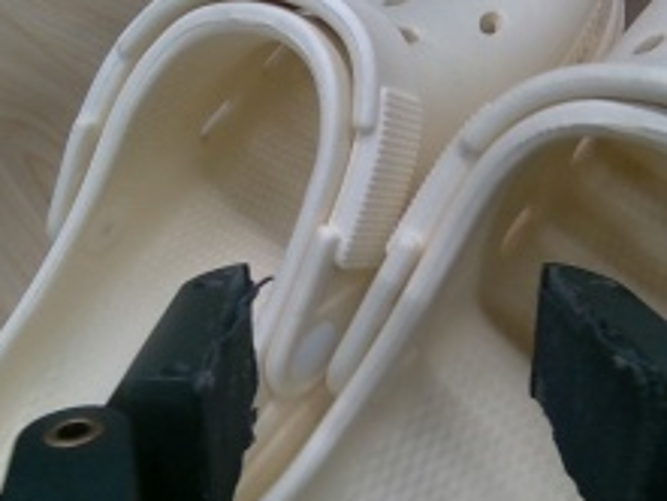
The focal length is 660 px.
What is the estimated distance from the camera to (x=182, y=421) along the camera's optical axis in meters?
0.07

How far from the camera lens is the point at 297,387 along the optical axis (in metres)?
0.14

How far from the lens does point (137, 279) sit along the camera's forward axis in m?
0.20

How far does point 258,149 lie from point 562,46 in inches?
3.70

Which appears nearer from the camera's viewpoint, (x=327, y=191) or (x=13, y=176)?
(x=327, y=191)

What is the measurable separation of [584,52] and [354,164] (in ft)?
0.32

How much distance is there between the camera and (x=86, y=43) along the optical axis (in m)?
0.33

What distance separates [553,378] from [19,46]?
336 millimetres

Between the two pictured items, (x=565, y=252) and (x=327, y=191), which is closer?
(x=327, y=191)

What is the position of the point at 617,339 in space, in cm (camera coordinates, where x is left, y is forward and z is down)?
(-3.3, 7.6, 1.0)

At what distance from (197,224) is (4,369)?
70 mm

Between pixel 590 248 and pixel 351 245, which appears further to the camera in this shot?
pixel 590 248

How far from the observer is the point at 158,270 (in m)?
0.21

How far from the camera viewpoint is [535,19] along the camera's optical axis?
0.17 m

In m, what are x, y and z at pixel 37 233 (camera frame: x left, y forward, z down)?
(0.120, 0.268, -0.007)

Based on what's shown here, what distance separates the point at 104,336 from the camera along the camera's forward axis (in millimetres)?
199

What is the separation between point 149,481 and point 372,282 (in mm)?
72

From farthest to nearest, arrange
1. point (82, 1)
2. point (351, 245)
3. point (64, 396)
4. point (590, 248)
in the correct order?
1. point (82, 1)
2. point (64, 396)
3. point (590, 248)
4. point (351, 245)

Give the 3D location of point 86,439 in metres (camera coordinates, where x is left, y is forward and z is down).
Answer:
(0.026, 0.067, 0.020)

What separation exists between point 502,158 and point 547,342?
0.127 ft

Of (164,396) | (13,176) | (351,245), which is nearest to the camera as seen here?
(164,396)

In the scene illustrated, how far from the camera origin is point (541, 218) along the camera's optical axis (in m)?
0.17

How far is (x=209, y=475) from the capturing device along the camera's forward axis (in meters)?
0.07
